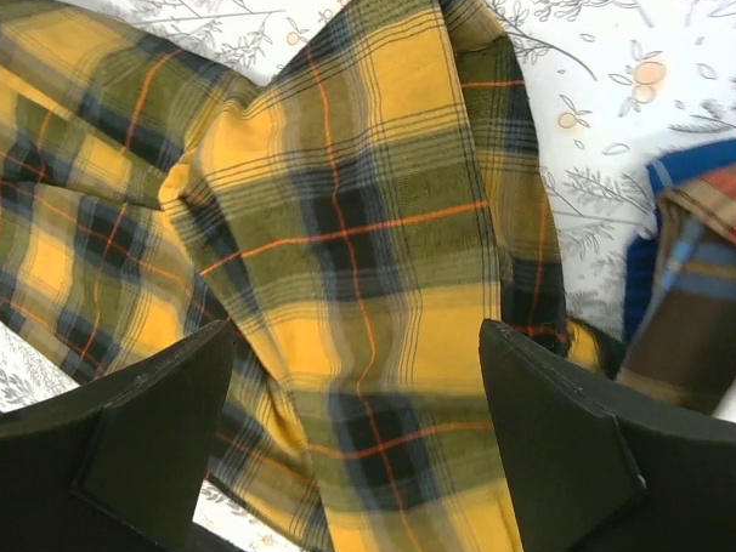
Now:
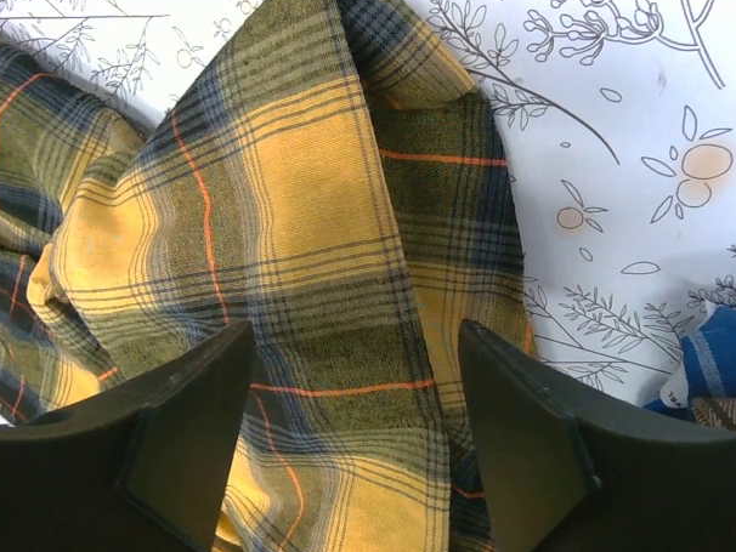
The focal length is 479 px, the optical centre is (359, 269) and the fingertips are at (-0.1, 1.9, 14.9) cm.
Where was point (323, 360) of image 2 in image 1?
[411, 193]
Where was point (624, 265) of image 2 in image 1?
[605, 148]
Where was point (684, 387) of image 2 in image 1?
[654, 224]
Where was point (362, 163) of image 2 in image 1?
[443, 57]
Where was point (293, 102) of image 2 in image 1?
[399, 25]
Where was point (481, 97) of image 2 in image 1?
[508, 39]
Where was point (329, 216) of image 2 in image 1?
[421, 91]
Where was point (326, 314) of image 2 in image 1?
[415, 158]
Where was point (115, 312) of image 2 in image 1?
[251, 181]
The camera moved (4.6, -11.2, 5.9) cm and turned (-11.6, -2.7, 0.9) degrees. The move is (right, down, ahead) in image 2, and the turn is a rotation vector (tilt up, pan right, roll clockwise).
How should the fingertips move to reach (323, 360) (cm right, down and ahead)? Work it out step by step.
Same point in image 1: (411, 193)
Lens distortion: small
With the camera's turn undone = (411, 193) rotated by (11.6, 2.7, -0.9) degrees = (436, 87)
Parallax in y = 87 - 360 = -273 px
Pixels from centre = 87 - 269 = -182 px
Depth = (focal length * move down - pixels from centre * move ahead) / parallax = (479 * (-11.2) - (-182) * 5.9) / (-273) = (-5364.8 - (-1073.8)) / (-273) = -4291 / (-273) = 15.7 cm
Right of the camera = (x - centre x) * depth / focal length = (323 - 359) * 15.7 / 479 = -1.2 cm
Down from the camera = (y - centre y) * depth / focal length = (360 - 269) * 15.7 / 479 = 3.0 cm
Offset = (right, down, depth) - fingertips = (-1.2, 3.0, 15.7) - (-0.1, 1.9, 14.9) = (-1.1, 1.1, 0.8) cm
If I closed now, would that point be between the fingertips? maybe
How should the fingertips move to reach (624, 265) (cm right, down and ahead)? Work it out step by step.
Same point in image 1: (605, 148)
Lens distortion: small
With the camera's turn undone = (605, 148) rotated by (11.6, 2.7, -0.9) degrees = (652, 28)
Parallax in y = 28 - 265 = -237 px
Pixels from centre = 28 - 269 = -241 px
Depth = (focal length * move down - pixels from centre * move ahead) / parallax = (479 * (-11.2) - (-241) * 5.9) / (-237) = (-5364.8 - (-1421.9)) / (-237) = -3942.9 / (-237) = 16.6 cm
Right of the camera = (x - centre x) * depth / focal length = (624 - 359) * 16.6 / 479 = 9.2 cm
Down from the camera = (y - centre y) * depth / focal length = (265 - 269) * 16.6 / 479 = -0.1 cm
Offset = (right, down, depth) - fingertips = (9.2, -0.1, 16.6) - (-0.1, 1.9, 14.9) = (9.3, -2.0, 1.7) cm
If I closed now, would that point be between the fingertips? no
